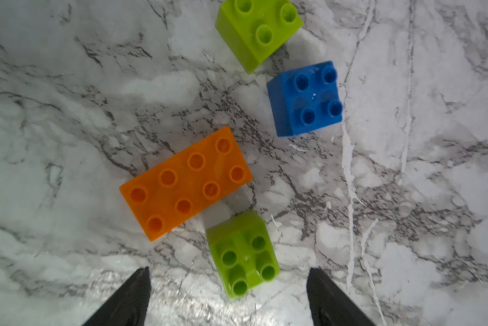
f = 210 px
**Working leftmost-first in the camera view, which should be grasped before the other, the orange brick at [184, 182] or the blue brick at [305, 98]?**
the orange brick

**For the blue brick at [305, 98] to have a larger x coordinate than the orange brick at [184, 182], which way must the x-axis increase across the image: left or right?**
right

